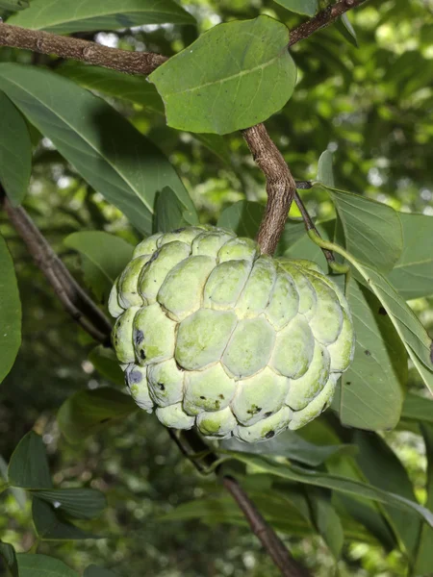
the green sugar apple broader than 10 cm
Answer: nope
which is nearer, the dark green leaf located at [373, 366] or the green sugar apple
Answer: the green sugar apple
